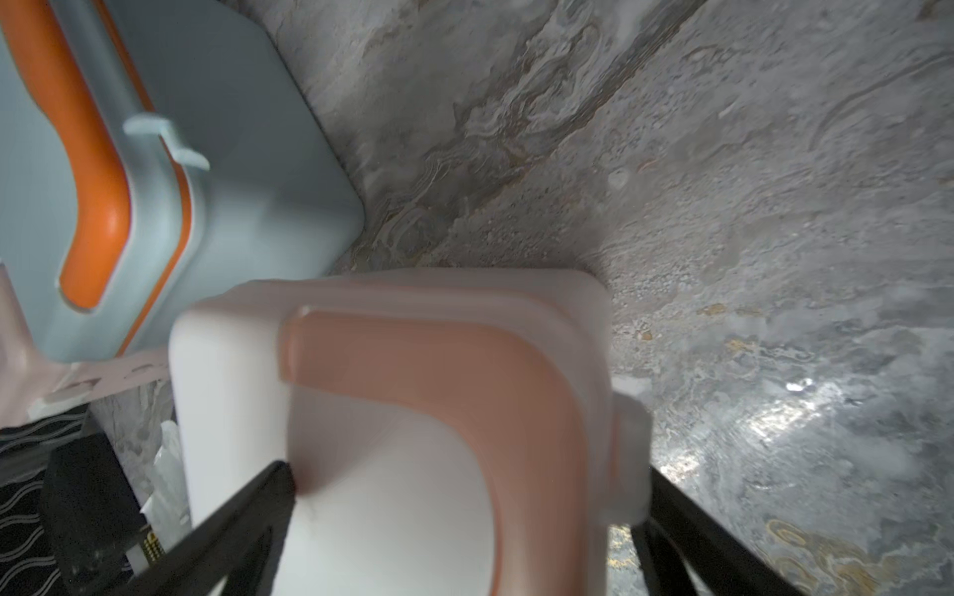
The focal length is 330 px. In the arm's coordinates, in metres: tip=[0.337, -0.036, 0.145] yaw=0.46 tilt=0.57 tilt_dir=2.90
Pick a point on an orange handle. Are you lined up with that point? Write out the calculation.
Orange handle: pixel (91, 150)
Spot straight below the gripper: (556, 354)
Error right in the image ≈ -0.163 m
Error up in the image ≈ 0.100 m
Image right, in the arm's axes = (cos(yaw), sin(yaw)) = (cos(0.46), sin(0.46)) = (0.896, 0.444)
Image up, in the arm's axes = (-sin(yaw), cos(yaw)) = (-0.444, 0.896)
Move = error right · image right + error up · image up = -0.163 · (0.896, 0.444) + 0.100 · (-0.444, 0.896) = (-0.190, 0.017) m
Target = tip + move = (0.337, -0.036) + (-0.190, 0.017) = (0.147, -0.019) m
Length of the move = √((-0.190)² + 0.017²) = 0.191 m
Lined up (within 0.02 m)? 0.191 ≥ 0.02, so no
